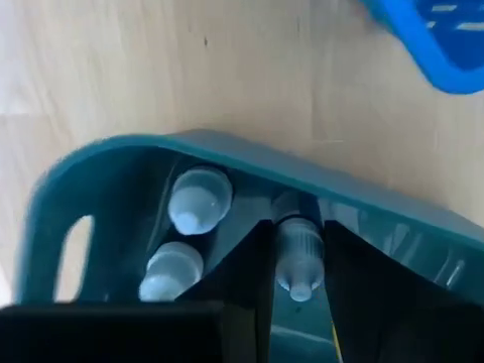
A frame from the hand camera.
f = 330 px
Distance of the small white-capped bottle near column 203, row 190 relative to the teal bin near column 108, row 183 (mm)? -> 28 mm
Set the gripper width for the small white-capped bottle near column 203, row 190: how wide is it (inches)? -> 0.7 in
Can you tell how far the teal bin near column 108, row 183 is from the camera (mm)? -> 92 mm
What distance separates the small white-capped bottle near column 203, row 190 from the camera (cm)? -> 9.0 cm
